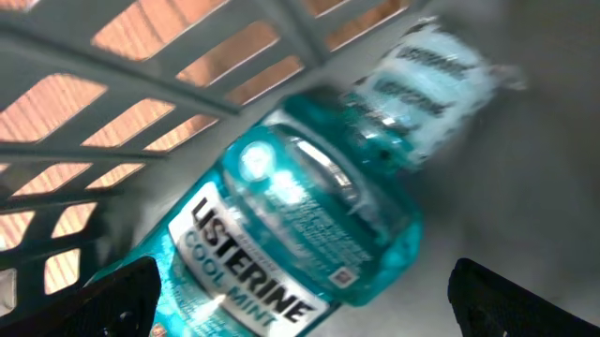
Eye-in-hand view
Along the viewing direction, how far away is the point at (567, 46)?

approximately 10.0 centimeters

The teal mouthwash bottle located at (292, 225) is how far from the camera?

approximately 9.1 centimeters

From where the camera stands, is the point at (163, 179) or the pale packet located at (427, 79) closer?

the pale packet located at (427, 79)

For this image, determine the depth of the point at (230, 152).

approximately 10.0 centimeters

